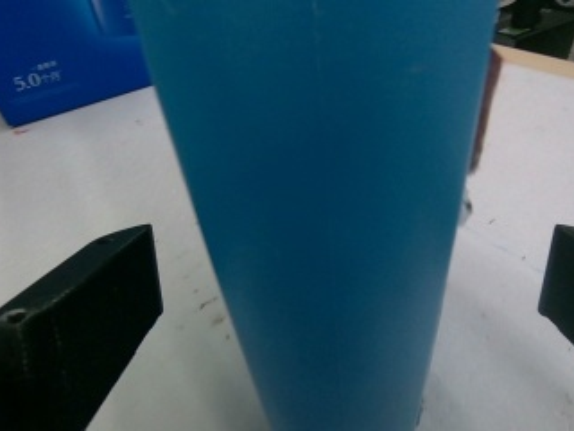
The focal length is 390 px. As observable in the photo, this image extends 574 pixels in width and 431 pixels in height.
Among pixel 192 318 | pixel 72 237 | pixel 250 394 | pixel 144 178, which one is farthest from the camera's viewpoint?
pixel 144 178

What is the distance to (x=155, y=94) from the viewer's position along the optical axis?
34.9 centimetres

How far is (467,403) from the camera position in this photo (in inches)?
4.78

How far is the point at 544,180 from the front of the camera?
0.658 feet

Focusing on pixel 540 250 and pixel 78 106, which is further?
pixel 78 106

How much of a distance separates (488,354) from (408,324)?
0.308 feet

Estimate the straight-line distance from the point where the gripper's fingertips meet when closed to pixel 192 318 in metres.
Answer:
0.081

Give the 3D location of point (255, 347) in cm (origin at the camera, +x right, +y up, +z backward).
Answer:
(-0.5, -2.3, -6.9)

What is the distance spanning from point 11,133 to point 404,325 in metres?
0.352

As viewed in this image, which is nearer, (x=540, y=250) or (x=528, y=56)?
(x=540, y=250)

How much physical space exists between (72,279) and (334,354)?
47mm

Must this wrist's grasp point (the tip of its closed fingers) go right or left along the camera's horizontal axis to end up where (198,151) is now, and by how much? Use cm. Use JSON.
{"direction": "left", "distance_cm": 2.7}

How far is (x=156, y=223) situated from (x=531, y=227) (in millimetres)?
187

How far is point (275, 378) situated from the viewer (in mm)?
71

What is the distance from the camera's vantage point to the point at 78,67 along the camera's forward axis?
327mm

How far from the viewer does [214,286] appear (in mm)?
172

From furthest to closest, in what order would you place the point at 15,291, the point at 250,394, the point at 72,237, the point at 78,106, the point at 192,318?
the point at 78,106 → the point at 72,237 → the point at 15,291 → the point at 192,318 → the point at 250,394

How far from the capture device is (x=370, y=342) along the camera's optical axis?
2.38 inches

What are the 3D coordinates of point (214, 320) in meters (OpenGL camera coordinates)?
(-0.029, -0.042, -0.159)

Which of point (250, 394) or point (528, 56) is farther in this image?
point (528, 56)

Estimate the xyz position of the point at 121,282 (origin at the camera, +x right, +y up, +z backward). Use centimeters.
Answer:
(-3.3, -1.4, -8.1)

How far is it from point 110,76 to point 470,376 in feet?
1.142

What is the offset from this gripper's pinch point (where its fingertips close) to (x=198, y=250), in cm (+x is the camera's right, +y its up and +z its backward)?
(-5.9, -1.0, -8.0)

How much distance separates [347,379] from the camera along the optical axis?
6.6cm

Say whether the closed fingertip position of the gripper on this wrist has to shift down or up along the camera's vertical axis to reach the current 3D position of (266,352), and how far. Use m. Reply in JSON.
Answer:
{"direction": "down", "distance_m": 0.017}

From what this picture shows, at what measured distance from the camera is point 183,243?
0.643 feet
